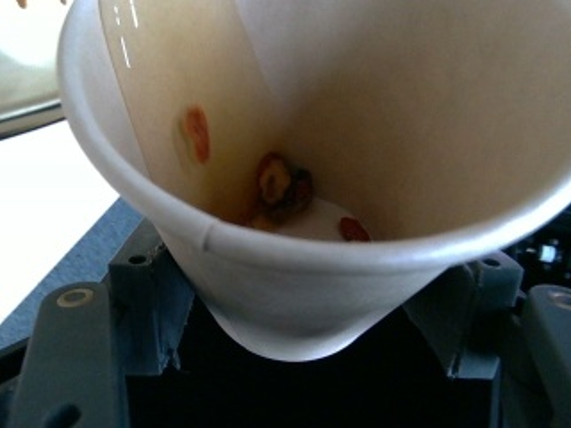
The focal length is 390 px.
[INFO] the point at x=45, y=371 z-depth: 2 in
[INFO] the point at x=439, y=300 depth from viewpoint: 3 in
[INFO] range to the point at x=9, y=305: 9 in
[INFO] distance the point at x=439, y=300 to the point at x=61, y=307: 3 in
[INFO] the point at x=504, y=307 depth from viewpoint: 3 in
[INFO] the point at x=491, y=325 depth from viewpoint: 3 in
